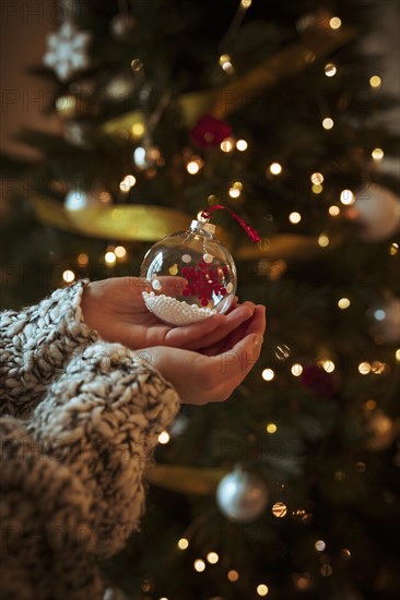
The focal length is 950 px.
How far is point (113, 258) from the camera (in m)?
1.250
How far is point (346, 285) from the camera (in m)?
1.348
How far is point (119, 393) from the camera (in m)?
0.741
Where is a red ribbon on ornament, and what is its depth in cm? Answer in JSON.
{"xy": [239, 220], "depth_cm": 87.8}
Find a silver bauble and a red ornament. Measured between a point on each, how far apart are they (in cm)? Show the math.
Silver bauble: at (242, 495), depth ≈ 122.1 cm
Red ornament: at (203, 282), depth ≈ 85.2 cm
Gap across the image ≈ 27.3 cm
Depth gap = 122.1 − 85.2 = 36.9 cm
Straight-line distance = √(gap across the image² + depth gap²) = √(27.3² + 36.9²) = 45.9 cm
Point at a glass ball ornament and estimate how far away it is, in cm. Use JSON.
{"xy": [189, 276], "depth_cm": 85.5}
